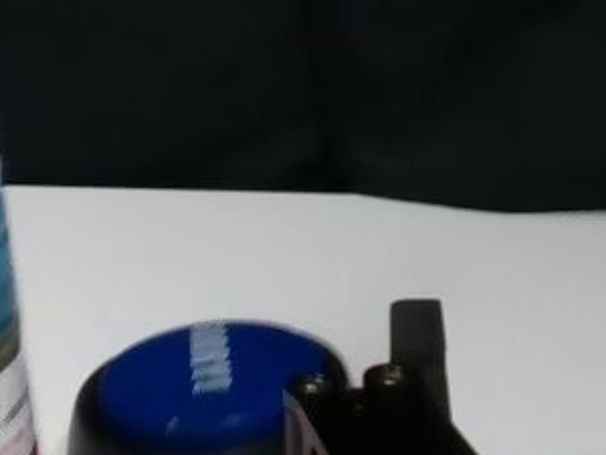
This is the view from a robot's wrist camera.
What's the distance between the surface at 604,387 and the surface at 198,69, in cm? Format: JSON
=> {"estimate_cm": 28.0}
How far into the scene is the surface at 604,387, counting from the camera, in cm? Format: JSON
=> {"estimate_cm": 40.6}
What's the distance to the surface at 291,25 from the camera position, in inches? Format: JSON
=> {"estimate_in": 23.1}
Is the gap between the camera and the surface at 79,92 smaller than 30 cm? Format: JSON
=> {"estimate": false}
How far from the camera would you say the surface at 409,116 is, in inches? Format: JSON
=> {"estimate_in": 22.4}
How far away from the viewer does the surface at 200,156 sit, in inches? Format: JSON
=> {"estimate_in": 24.6}
